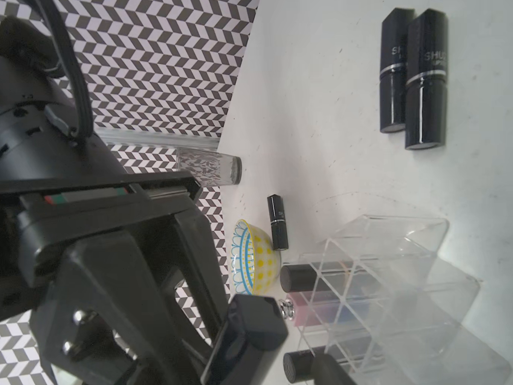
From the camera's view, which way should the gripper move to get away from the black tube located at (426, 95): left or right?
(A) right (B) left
(B) left
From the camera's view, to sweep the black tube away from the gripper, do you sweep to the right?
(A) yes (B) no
(A) yes
